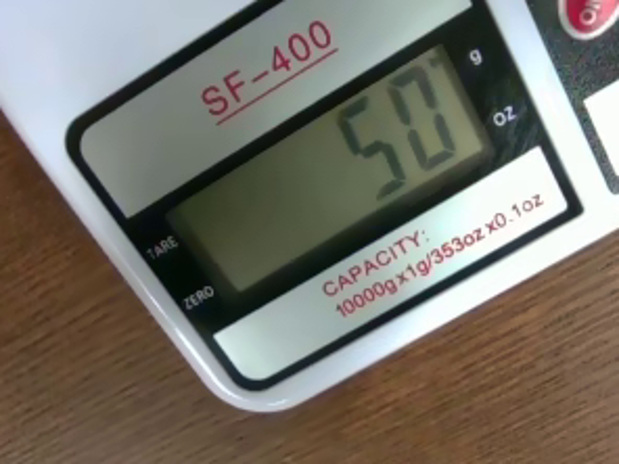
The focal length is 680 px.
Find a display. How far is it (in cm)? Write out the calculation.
Position in the image: (392, 145)
Edge pixels: (203, 258), (467, 98)
Size in the image = √((467 − 203)² + (258 − 98)²) = 309 px
Real size ≈ 5.1 cm
Depth = focal length × real size / size in the image = 680 × 5.1 / 309 = 11.2 cm
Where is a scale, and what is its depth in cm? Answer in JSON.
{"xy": [346, 118], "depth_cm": 10.9}
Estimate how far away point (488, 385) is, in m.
0.140
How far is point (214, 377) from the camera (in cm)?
12.3
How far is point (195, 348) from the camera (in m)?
0.121
